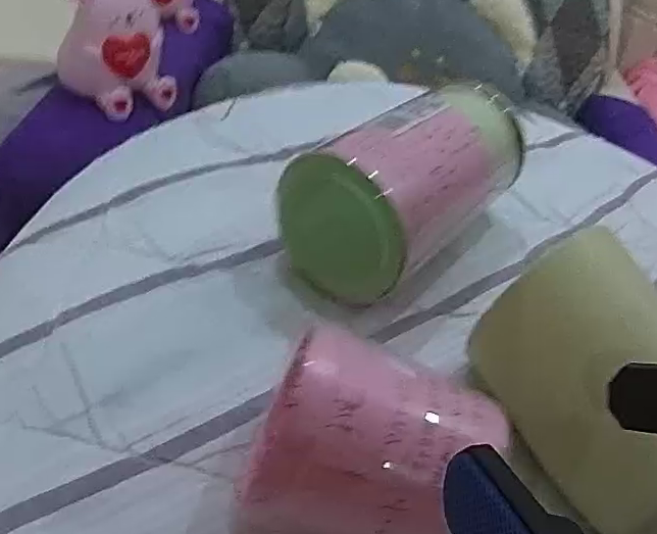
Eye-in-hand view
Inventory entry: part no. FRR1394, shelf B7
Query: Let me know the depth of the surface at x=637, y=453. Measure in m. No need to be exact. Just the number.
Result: 0.19
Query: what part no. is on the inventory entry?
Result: The part number is FRR1394.
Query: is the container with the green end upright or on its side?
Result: It's lying on its side.
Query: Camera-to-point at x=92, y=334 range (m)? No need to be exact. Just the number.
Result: 0.23
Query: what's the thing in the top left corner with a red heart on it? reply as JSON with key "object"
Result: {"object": "pink plush toy"}
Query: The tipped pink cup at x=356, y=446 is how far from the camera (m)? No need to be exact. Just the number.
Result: 0.15
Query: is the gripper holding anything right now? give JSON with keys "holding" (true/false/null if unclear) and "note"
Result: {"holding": null, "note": "a gripper finger is by the pink cup at the bottom, but a grasp can't be confirmed from this view"}
